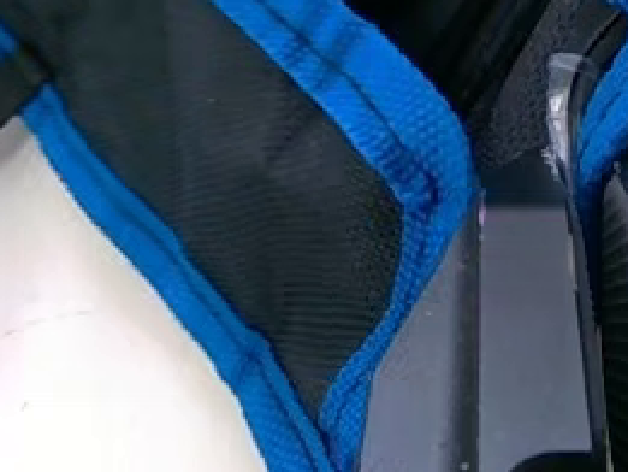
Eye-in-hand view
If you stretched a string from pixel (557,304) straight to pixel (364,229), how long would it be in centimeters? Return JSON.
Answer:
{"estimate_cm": 5.5}
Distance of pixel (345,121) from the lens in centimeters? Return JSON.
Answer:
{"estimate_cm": 12.2}
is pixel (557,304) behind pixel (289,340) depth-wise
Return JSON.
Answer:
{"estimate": false}
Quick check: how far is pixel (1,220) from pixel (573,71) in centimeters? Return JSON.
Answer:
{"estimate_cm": 14.9}
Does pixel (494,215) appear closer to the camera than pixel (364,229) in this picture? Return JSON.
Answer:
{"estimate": true}
